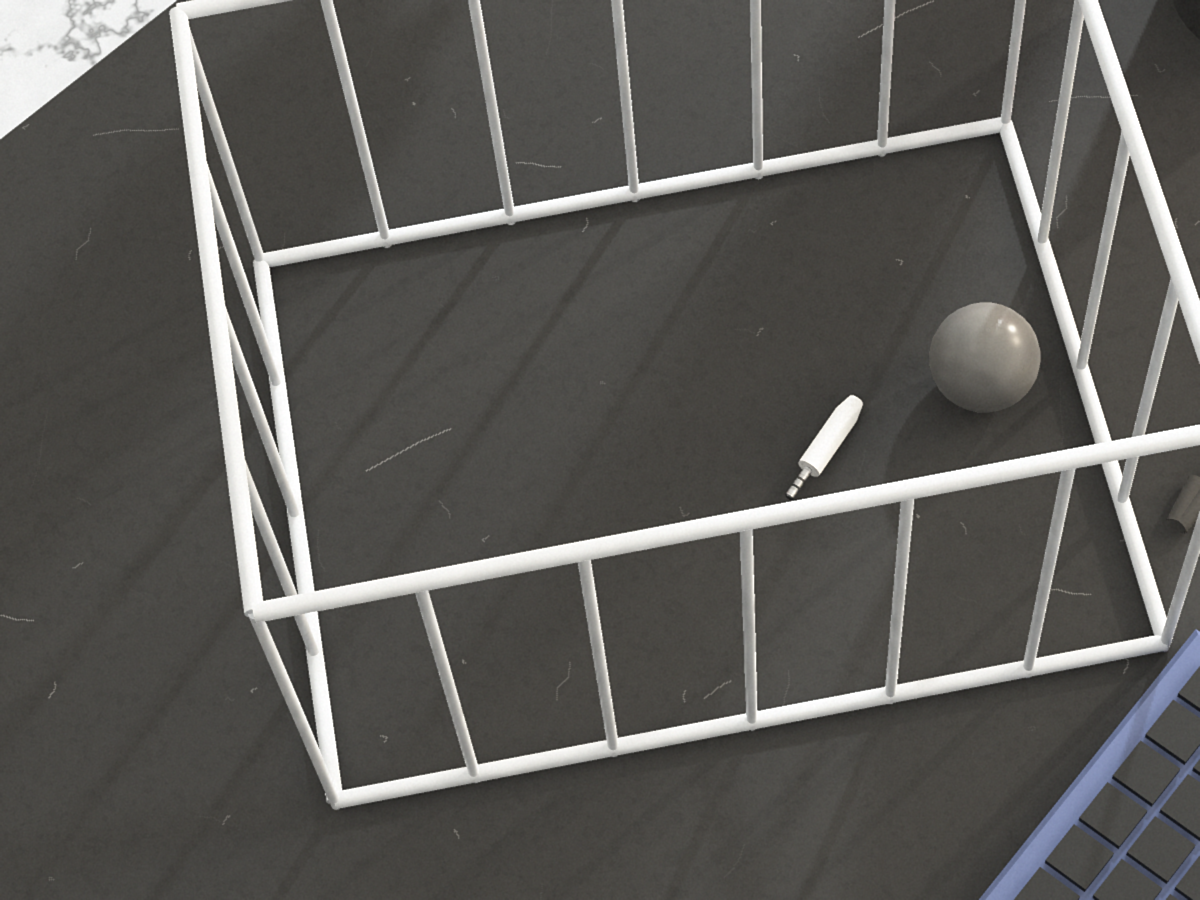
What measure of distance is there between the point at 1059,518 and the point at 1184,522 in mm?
143

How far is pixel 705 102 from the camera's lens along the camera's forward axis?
3.394 ft

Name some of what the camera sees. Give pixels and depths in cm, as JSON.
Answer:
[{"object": "ball", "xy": [984, 357], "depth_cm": 93.0}]

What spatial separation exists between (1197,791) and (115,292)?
444mm

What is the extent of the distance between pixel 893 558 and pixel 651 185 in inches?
7.08

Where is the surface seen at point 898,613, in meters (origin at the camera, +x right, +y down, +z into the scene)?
(0.096, 0.053, 0.843)

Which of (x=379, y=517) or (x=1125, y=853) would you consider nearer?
(x=1125, y=853)

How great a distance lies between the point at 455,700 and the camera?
0.842m

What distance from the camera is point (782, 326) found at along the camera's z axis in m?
0.984

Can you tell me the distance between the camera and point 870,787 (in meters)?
0.896

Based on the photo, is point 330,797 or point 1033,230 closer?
point 330,797

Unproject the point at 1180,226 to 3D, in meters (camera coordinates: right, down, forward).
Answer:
(0.220, -0.085, 0.994)

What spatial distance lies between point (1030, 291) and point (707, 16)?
0.587 feet

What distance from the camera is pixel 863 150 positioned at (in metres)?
1.012

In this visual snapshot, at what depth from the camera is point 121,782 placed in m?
0.914

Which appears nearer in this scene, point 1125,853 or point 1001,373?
point 1125,853

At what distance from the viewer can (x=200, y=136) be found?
0.845 m

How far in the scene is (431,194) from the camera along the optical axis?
1.022m
